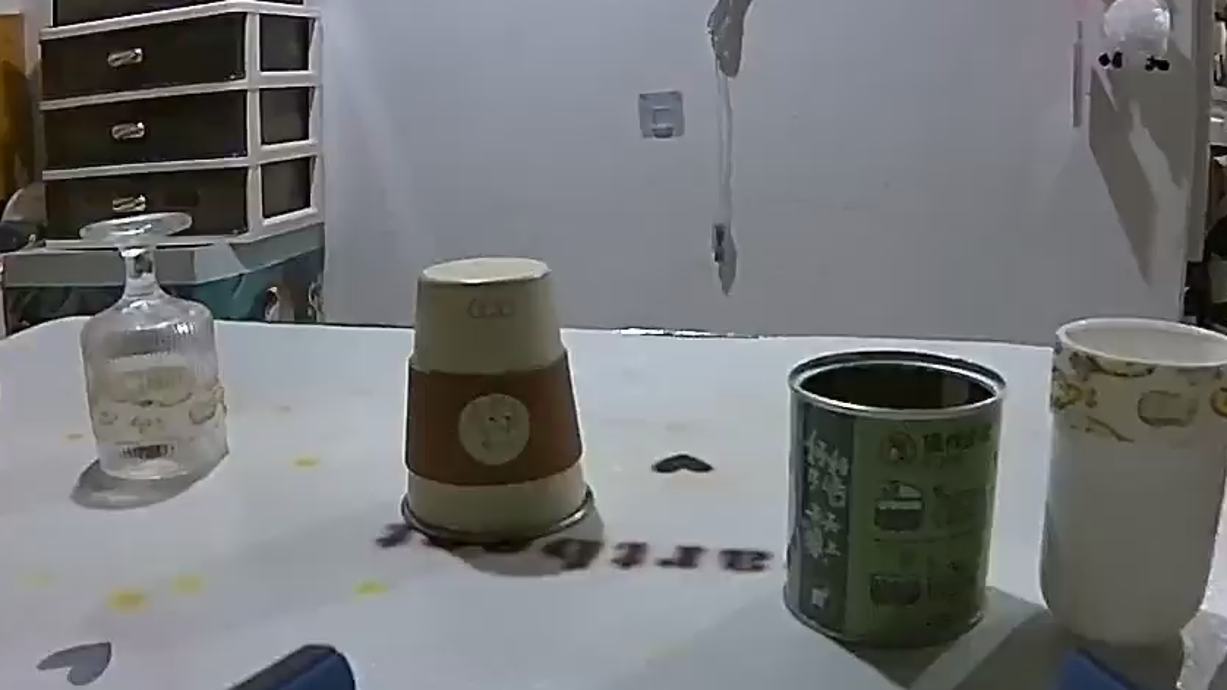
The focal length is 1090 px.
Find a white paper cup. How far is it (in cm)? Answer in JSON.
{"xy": [492, 415], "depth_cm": 41.9}
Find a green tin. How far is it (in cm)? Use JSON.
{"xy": [892, 434], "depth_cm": 32.9}
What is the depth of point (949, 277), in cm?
129.3
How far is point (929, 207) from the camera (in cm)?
127.7
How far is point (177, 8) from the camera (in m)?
1.139
